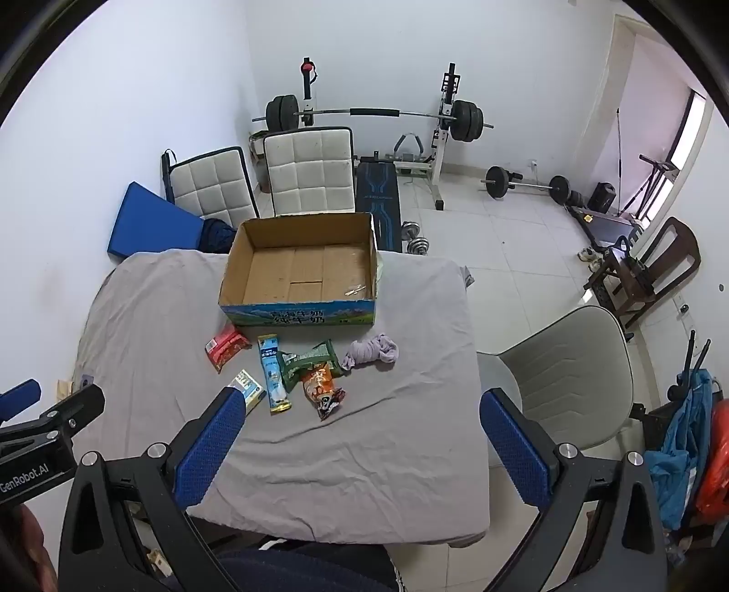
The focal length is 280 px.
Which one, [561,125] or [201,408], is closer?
[201,408]

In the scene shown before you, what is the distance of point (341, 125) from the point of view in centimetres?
186.9

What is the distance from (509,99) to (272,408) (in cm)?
256.8

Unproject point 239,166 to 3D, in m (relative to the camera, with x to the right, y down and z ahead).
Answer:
(-0.539, -0.616, 1.018)

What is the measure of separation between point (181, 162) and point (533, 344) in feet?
5.136

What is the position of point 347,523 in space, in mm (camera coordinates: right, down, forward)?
(-30, 391, 402)

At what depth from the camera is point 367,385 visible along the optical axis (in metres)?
0.554

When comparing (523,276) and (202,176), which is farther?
(523,276)

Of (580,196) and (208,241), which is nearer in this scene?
(208,241)

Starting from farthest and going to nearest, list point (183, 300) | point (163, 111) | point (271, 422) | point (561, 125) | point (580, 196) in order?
1. point (580, 196)
2. point (561, 125)
3. point (163, 111)
4. point (183, 300)
5. point (271, 422)

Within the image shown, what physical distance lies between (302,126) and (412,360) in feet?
6.263

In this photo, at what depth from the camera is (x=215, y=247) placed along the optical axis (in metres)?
1.098

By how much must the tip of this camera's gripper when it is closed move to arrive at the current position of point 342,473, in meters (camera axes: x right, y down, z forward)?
(-0.041, 0.268, 0.328)

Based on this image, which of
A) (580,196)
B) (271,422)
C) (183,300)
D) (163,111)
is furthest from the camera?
(580,196)

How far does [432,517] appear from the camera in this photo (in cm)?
40.9

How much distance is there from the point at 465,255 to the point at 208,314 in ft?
5.050

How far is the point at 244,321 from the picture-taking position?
591mm

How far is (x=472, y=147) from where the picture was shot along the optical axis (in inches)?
80.18

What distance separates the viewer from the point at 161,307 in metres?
0.637

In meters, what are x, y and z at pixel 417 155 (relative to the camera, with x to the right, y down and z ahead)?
(0.446, -1.298, 2.084)

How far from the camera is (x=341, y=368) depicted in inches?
22.45

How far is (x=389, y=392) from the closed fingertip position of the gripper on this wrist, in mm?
439

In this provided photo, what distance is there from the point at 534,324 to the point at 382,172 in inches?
57.79

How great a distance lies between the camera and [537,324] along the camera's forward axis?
143.1 cm

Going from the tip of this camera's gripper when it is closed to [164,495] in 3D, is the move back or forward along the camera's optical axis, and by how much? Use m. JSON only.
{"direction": "back", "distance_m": 0.078}

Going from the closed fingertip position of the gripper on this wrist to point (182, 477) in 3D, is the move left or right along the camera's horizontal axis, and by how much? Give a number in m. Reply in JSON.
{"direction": "left", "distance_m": 0.059}

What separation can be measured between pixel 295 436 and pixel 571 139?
301.3cm
